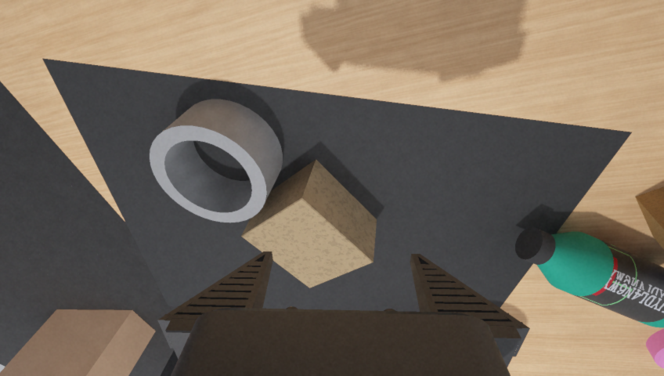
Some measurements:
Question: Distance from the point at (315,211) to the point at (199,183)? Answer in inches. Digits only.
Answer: 5.0

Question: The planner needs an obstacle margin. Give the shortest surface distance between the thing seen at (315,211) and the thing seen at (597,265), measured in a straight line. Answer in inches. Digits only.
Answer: 5.0

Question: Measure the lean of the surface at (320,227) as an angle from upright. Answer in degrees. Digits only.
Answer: 90

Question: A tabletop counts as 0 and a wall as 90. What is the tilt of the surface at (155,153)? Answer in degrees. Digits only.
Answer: 0

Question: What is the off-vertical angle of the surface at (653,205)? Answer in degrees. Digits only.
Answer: 0

